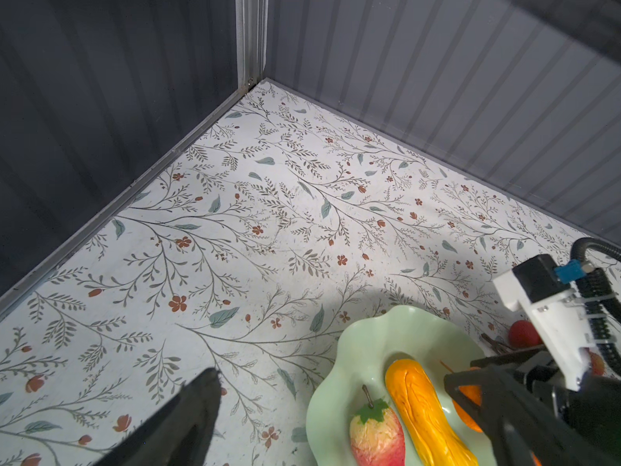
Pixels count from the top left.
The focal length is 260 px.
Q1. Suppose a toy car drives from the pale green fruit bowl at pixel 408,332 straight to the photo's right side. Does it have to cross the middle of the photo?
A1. no

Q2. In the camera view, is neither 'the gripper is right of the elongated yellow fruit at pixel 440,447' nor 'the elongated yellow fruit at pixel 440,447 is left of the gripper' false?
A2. no

